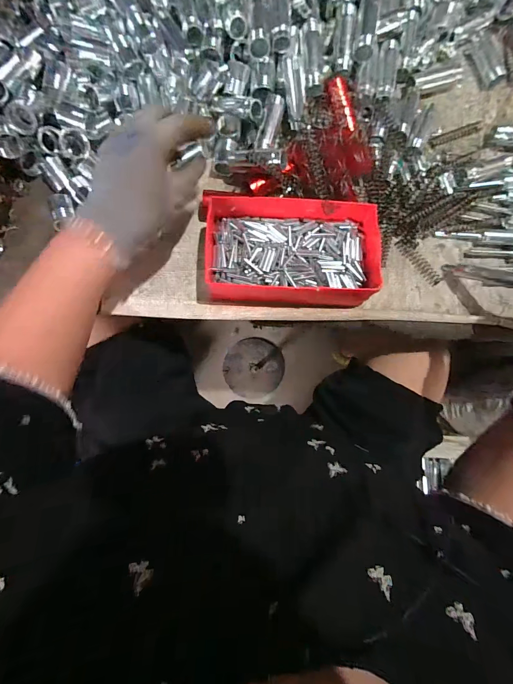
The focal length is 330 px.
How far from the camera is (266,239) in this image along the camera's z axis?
392 millimetres

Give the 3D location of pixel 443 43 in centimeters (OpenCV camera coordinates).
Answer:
(25.5, -40.7, 44.4)

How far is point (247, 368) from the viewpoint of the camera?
38.00 inches

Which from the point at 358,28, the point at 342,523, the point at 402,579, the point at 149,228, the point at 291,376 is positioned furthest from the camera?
the point at 291,376

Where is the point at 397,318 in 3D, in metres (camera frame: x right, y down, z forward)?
(0.176, -0.029, 0.406)

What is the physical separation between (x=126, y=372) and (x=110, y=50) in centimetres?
39.3

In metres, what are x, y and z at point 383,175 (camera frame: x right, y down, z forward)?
(0.160, -0.209, 0.410)

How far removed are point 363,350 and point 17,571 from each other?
0.831 m

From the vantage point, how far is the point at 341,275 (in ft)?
1.268

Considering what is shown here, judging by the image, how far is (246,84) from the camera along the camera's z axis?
400mm

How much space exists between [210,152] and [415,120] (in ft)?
0.895

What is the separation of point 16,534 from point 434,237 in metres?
0.528

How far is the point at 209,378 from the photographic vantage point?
923 millimetres

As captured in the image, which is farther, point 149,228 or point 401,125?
point 401,125

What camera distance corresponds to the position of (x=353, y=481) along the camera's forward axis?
0.294 metres

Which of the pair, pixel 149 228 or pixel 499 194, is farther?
pixel 499 194

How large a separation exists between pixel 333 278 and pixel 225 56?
0.301 metres

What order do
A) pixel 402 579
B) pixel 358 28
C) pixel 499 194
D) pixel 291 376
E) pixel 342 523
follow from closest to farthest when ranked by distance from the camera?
1. pixel 402 579
2. pixel 342 523
3. pixel 358 28
4. pixel 499 194
5. pixel 291 376

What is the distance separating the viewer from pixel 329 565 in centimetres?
23.6

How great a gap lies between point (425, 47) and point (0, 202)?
56.5 centimetres

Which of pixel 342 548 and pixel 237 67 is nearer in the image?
pixel 342 548

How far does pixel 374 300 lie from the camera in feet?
1.348

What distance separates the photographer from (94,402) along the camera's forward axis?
0.434 metres
